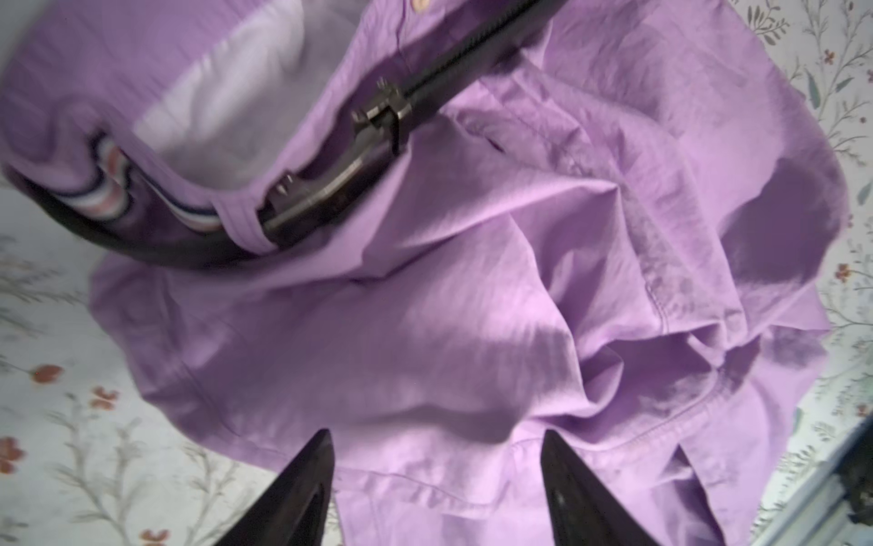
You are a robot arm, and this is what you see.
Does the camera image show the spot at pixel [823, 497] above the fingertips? No
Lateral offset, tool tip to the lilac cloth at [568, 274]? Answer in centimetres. 6.6 cm right
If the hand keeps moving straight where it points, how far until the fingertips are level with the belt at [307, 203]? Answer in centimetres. Approx. 6.3 cm
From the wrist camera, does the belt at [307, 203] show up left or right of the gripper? Left
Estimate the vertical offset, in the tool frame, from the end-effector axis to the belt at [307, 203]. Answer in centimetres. 5.5 cm up
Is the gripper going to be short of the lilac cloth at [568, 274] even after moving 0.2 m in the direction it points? No
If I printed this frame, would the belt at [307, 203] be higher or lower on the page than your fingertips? Higher
